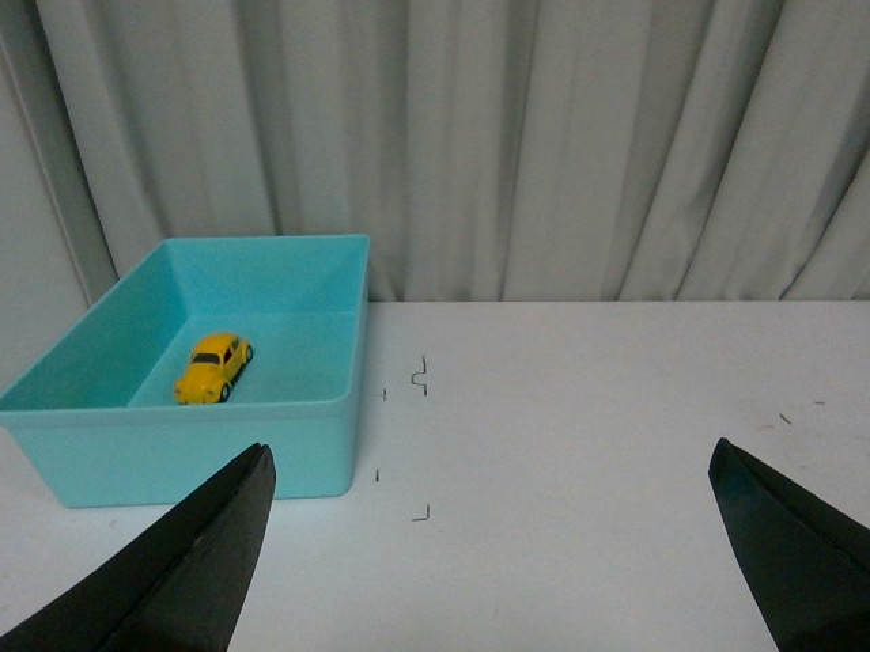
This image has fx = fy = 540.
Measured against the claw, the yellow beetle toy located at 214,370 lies left.
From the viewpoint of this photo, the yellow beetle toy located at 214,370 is 487 mm away.
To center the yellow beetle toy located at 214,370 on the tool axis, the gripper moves 207 mm to the left and 203 mm down.
